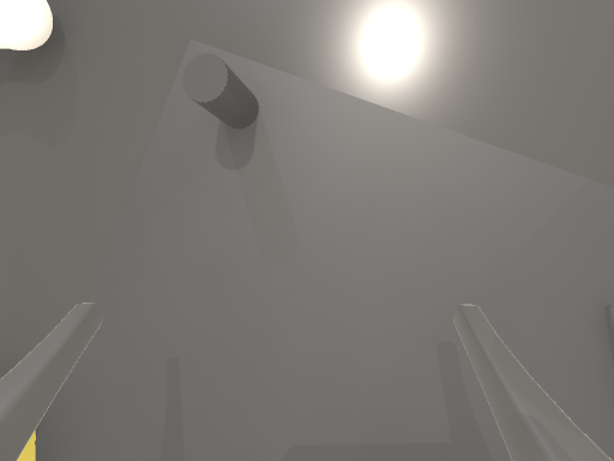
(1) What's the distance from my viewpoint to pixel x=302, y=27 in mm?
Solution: 148
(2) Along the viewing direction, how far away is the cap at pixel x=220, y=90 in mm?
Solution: 121
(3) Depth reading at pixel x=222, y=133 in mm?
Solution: 154
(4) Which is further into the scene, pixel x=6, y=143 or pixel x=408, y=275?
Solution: pixel x=6, y=143
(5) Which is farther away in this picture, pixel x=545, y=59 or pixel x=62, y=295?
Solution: pixel x=62, y=295
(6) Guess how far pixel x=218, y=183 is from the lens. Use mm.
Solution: 154
